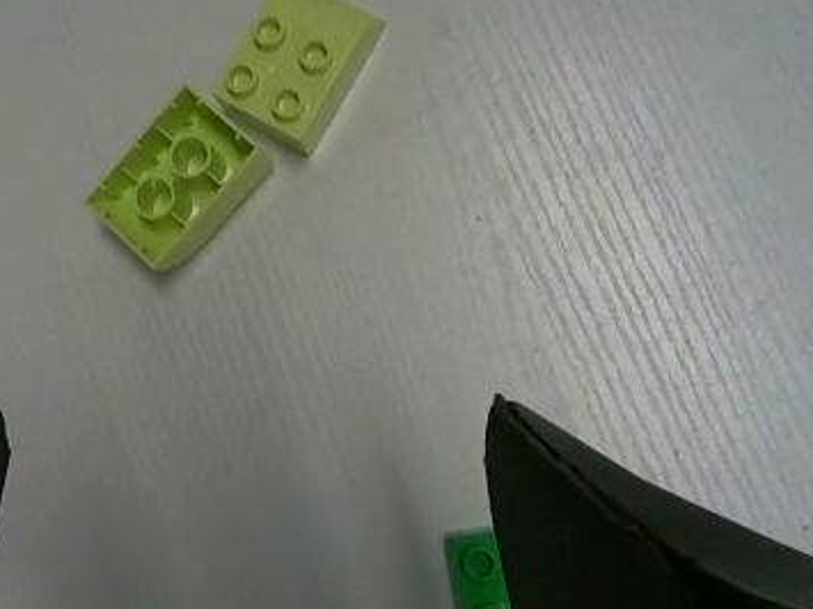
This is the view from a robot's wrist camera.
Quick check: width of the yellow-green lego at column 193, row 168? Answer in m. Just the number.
0.05

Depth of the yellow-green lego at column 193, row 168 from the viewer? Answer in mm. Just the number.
277

